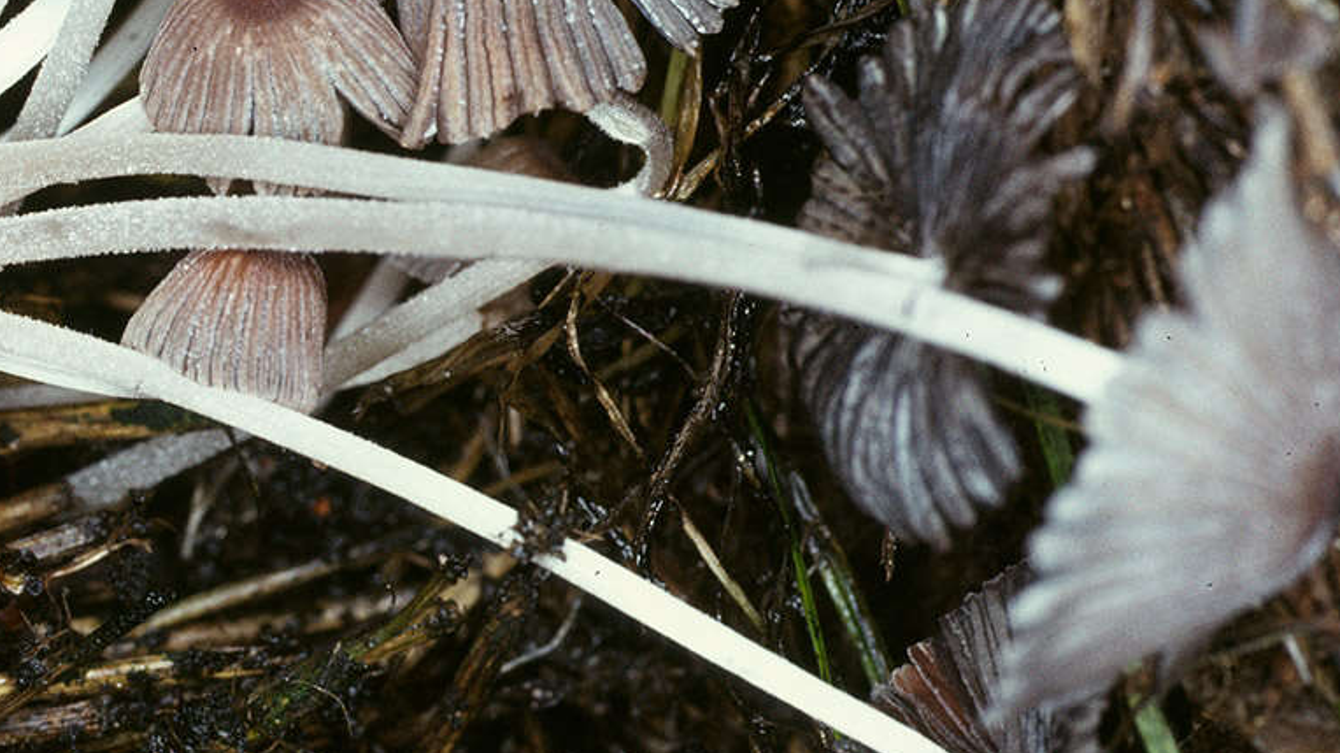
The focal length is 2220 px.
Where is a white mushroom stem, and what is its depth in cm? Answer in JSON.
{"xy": [281, 429], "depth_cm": 11.3}
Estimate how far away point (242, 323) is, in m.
0.114
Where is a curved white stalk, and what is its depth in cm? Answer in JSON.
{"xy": [502, 229], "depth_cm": 10.4}
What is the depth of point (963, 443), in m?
0.096
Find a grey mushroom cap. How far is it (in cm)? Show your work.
Position in the image: (1209, 448)
Edge pixels: (1062, 699), (1288, 125)
Size in pixels = sqrt((1288 - 1062)^2 + (699 - 125)^2) = 617 px
Real size: about 2.5 cm
Depth = focal length * real size / size in pixels = 2220 * 2.5 / 617 = 9.0 cm
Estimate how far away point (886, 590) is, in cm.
13.1
